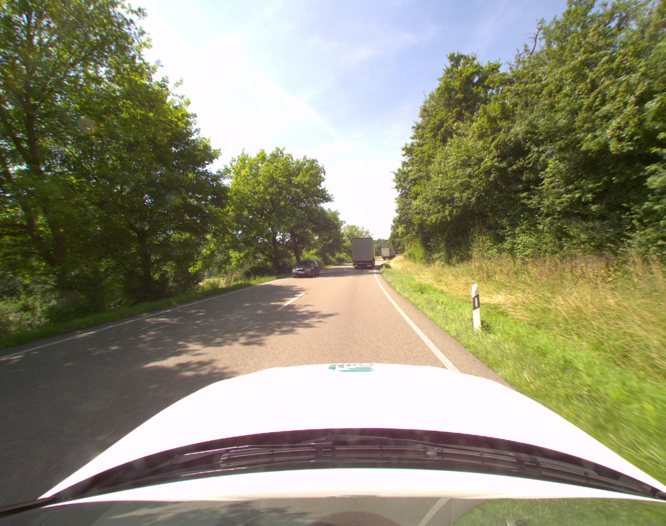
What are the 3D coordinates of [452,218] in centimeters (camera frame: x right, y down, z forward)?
(699, -255, 1612)

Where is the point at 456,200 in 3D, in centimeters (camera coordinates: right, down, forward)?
(667, -332, 1484)

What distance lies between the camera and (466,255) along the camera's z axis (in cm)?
1640

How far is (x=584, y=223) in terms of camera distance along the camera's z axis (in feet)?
26.3

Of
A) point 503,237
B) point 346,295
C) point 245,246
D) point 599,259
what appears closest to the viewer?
point 599,259

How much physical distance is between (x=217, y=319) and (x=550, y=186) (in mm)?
10507

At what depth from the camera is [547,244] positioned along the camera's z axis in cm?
928

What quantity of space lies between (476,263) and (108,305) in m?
16.3

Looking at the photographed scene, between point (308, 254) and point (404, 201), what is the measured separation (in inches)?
1072

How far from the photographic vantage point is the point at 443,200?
16.7 metres

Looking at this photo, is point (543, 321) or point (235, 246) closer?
point (543, 321)

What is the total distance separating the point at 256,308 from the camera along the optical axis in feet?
29.6

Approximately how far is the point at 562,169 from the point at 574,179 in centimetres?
136

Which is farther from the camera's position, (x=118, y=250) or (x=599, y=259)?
(x=118, y=250)

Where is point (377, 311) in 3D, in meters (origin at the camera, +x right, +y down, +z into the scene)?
(1.28, 1.36, 7.98)

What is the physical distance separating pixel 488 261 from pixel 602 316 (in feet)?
26.8

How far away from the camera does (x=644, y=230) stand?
5941 mm

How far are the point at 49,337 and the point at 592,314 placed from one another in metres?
10.8

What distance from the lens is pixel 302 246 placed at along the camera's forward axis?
4542 cm

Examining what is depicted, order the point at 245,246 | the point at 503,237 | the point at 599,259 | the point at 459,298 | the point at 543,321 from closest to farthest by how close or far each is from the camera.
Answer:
the point at 543,321
the point at 599,259
the point at 459,298
the point at 503,237
the point at 245,246

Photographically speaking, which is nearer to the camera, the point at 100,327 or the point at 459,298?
the point at 100,327

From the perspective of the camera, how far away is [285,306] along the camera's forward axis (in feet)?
30.5

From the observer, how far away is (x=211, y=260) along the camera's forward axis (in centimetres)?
2731
